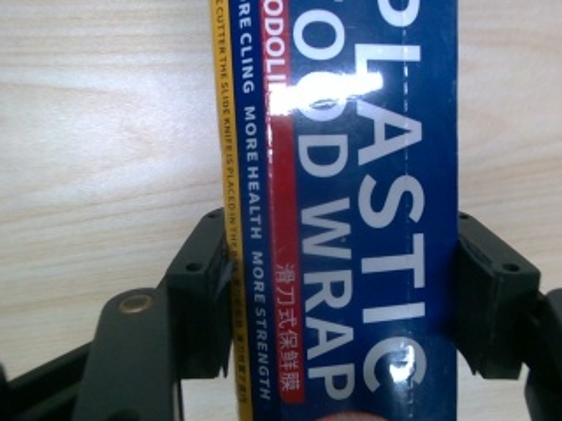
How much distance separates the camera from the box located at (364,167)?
2.9 inches
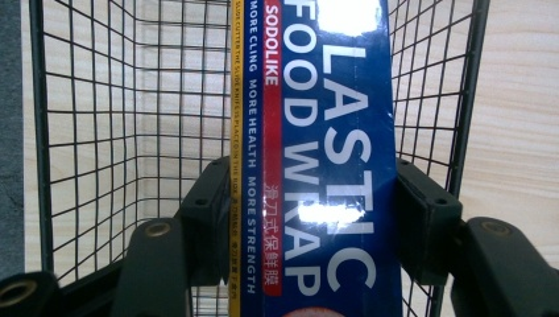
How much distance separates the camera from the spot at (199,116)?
6.8 inches
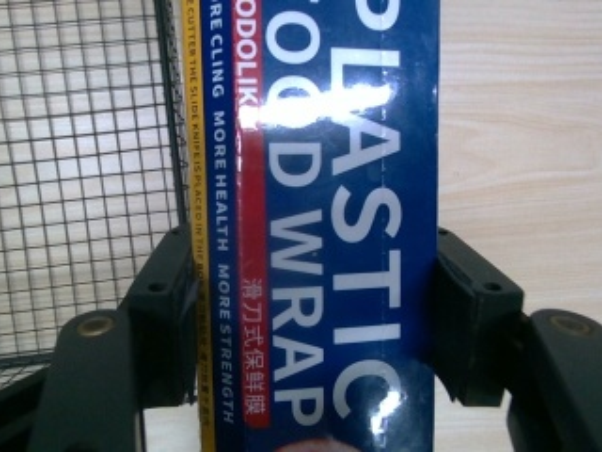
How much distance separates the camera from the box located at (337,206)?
3.0 inches
